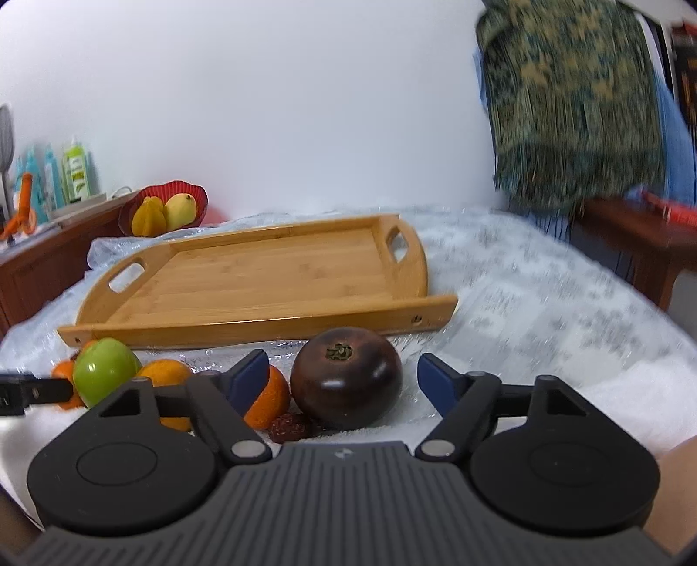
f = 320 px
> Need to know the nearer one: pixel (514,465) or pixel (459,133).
Pixel (514,465).
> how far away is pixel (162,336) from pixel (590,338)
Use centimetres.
34.6 cm.
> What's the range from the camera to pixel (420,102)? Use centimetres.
66.7 cm.
